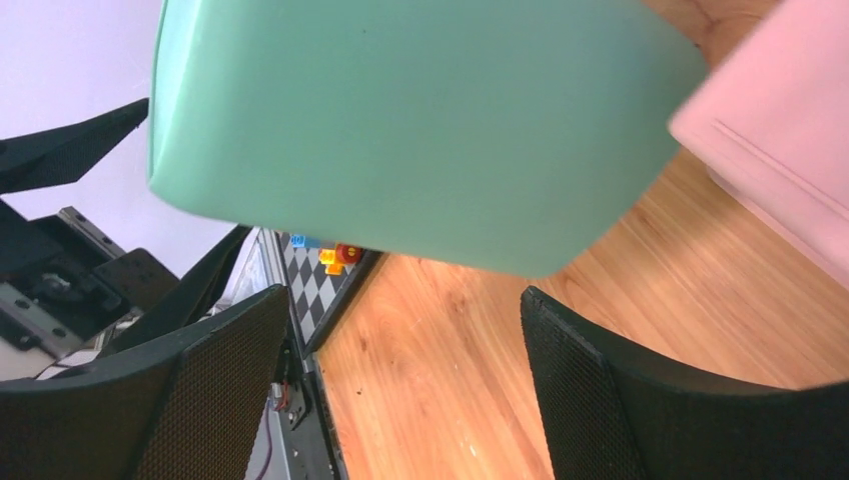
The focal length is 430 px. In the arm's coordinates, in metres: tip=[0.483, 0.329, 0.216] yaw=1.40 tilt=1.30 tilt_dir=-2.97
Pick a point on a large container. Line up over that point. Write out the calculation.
Large container: pixel (762, 122)
Spot straight below the gripper: (644, 321)
Error right in the picture ≈ 0.090 m
Error up in the picture ≈ 0.064 m
Picture right, in the arm's axes = (cos(yaw), sin(yaw)) = (cos(1.40), sin(1.40)) = (0.170, 0.985)
Picture up, in the arm's axes = (-sin(yaw), cos(yaw)) = (-0.985, 0.170)
Move = error right × picture right + error up × picture up = 0.090 × (0.170, 0.985) + 0.064 × (-0.985, 0.170) = (-0.048, 0.100) m
Target = tip + move = (0.483, 0.329) + (-0.048, 0.100) = (0.435, 0.429) m
Length of the move = √((-0.048)² + 0.100²) = 0.111 m
Already lined up (within 0.02 m)? 0.111 ≥ 0.02, so no
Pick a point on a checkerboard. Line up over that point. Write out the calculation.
Checkerboard: pixel (322, 292)
Spot straight below the gripper: (644, 321)
Error right in the picture ≈ -0.405 m
Error up in the picture ≈ 0.062 m
Picture right, in the arm's axes = (cos(yaw), sin(yaw)) = (cos(1.40), sin(1.40)) = (0.170, 0.985)
Picture up, in the arm's axes = (-sin(yaw), cos(yaw)) = (-0.985, 0.170)
Move = error right × picture right + error up × picture up = -0.405 × (0.170, 0.985) + 0.062 × (-0.985, 0.170) = (-0.130, -0.388) m
Target = tip + move = (0.483, 0.329) + (-0.130, -0.388) = (0.353, -0.059) m
Length of the move = √((-0.130)² + (-0.388)²) = 0.409 m
Already lined up (within 0.02 m)? 0.409 ≥ 0.02, so no
